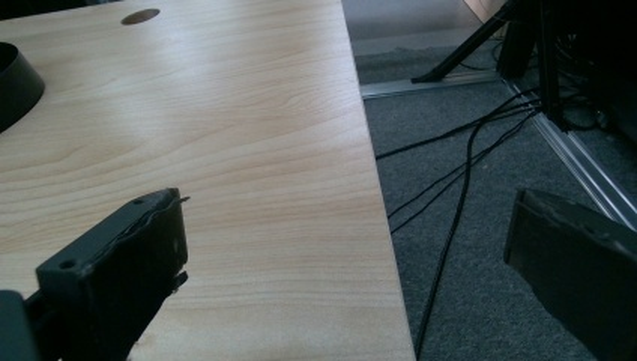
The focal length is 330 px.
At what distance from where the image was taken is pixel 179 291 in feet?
0.466

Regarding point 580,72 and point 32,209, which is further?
point 580,72

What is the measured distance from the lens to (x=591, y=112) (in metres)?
1.086

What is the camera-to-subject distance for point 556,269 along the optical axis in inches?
2.86

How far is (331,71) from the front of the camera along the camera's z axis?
25.0 cm

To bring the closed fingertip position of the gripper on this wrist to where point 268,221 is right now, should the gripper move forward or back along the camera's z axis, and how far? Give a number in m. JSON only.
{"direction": "forward", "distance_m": 0.049}

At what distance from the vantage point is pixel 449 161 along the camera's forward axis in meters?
1.040

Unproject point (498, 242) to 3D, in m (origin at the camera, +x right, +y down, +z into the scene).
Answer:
(0.459, 0.160, 0.828)

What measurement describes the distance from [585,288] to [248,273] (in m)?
0.117

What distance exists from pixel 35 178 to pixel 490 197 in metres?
0.983

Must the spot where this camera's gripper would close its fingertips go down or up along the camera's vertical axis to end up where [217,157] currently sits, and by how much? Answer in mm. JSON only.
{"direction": "up", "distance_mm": 21}

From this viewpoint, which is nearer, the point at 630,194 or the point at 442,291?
the point at 442,291

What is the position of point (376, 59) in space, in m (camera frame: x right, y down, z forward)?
(0.274, -0.565, 1.526)

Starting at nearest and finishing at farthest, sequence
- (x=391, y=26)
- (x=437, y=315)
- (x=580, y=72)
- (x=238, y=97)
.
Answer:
(x=238, y=97) < (x=437, y=315) < (x=580, y=72) < (x=391, y=26)

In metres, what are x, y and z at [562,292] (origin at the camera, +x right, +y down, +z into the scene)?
(0.054, 0.025, 0.072)

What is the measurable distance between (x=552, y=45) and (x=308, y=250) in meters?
1.304

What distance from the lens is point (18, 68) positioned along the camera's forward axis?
0.269 meters

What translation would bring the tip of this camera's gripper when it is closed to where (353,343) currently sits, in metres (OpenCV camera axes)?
(0.004, 0.053, 0.006)

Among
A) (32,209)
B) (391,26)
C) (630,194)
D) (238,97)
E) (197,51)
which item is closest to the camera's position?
(32,209)

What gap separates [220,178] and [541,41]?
1.298 meters

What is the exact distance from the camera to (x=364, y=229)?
0.151 m

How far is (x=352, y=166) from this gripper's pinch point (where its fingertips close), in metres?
0.069

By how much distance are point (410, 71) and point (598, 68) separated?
63.3 centimetres

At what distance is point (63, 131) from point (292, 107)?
0.579 ft

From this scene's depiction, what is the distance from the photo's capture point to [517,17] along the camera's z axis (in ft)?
3.662

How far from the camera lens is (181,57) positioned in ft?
1.005
